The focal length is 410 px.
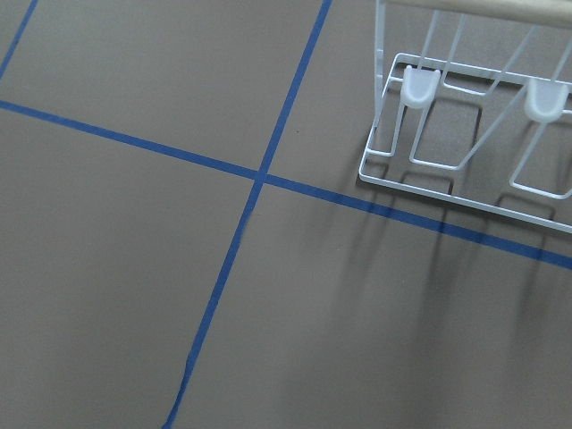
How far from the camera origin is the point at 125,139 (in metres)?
0.47

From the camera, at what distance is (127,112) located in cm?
48.1

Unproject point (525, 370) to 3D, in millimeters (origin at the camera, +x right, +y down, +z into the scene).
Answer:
(193, 127, 334)

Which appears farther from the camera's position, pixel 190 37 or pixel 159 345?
pixel 190 37

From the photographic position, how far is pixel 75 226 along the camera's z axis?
0.46 metres

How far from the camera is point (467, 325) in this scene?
0.35m

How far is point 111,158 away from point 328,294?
28.9cm

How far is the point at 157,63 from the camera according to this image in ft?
1.60

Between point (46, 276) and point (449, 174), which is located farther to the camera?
point (46, 276)

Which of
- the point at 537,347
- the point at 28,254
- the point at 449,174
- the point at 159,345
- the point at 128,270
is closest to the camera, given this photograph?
the point at 537,347

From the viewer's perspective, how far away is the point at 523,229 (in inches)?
14.10

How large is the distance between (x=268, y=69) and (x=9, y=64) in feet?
1.18

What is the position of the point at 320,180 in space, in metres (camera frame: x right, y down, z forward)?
(0.033, -0.032, 0.409)

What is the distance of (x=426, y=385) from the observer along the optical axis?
34.7 centimetres

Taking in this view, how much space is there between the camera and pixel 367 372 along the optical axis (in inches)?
14.14

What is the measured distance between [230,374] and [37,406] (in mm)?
210

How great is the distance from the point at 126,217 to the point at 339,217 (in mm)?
230

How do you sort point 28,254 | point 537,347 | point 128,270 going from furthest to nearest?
point 28,254, point 128,270, point 537,347

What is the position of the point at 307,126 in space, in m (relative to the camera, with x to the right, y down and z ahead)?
(0.021, -0.089, 0.426)

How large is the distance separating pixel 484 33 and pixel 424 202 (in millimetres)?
182

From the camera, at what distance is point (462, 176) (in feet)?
1.24

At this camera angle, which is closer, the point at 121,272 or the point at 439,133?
the point at 439,133

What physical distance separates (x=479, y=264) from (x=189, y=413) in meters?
0.29
